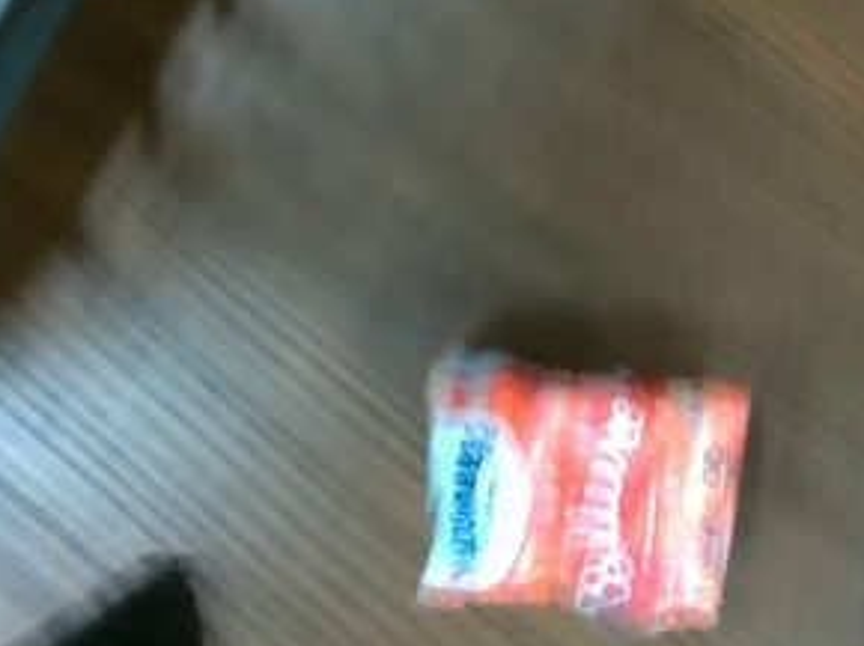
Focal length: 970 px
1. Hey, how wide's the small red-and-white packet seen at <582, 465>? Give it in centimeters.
about 7.0cm
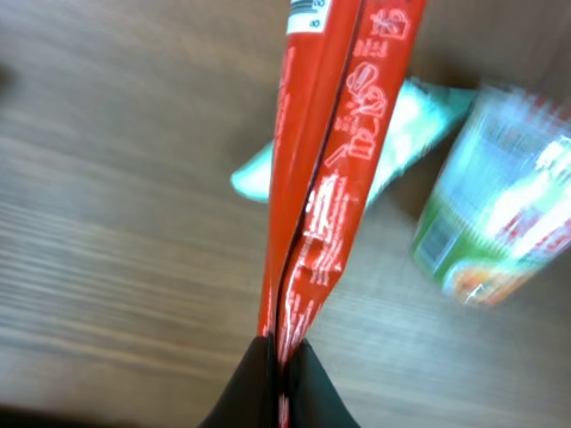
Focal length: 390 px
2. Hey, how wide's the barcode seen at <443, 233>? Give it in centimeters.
about 1.7cm
